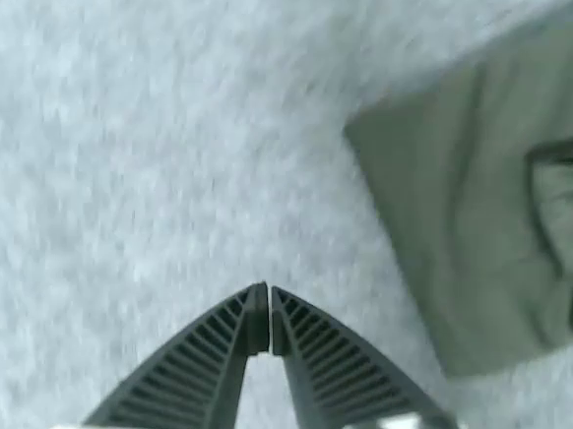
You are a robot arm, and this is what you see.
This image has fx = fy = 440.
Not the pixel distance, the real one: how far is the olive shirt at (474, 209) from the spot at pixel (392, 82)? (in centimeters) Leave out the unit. 8.6
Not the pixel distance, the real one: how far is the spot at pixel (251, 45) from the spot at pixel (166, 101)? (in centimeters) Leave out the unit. 6.0
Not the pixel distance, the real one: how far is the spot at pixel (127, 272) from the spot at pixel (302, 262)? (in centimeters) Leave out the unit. 10.6
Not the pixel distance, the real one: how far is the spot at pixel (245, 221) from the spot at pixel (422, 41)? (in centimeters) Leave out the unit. 14.5
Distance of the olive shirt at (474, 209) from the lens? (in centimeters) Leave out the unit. 24.6
